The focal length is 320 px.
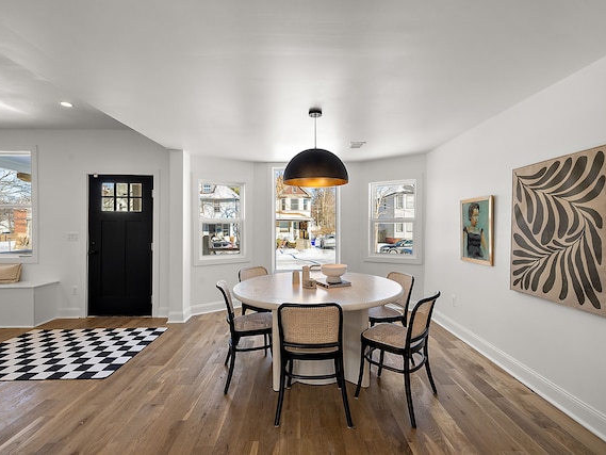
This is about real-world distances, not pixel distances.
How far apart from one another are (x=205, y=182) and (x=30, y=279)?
111 inches

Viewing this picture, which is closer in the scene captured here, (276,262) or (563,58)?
(563,58)

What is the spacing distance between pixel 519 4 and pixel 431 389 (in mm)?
2623

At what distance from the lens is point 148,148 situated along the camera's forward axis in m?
4.78

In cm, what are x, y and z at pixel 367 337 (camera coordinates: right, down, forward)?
(50, 85, 248)

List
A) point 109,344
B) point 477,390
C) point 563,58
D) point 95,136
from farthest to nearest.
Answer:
point 95,136, point 109,344, point 477,390, point 563,58

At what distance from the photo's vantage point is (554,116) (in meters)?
2.45

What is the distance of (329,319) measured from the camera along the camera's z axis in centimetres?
217

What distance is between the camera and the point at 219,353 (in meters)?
3.44

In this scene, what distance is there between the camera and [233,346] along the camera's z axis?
108 inches

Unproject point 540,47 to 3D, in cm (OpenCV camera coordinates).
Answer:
(142, -108, 190)

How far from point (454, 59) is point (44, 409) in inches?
149

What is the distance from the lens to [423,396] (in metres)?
2.52

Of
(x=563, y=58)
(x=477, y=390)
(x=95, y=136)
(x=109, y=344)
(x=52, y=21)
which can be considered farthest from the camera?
(x=95, y=136)

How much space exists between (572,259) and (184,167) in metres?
4.50

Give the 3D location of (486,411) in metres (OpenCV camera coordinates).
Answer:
(1.33, 1.34, 2.31)

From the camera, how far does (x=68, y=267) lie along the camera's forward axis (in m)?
4.74

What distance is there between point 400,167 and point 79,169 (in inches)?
191

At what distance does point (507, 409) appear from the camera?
233 cm

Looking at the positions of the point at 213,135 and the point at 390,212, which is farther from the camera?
the point at 390,212

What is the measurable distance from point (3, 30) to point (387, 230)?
4.82m

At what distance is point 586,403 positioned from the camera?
2.15 metres
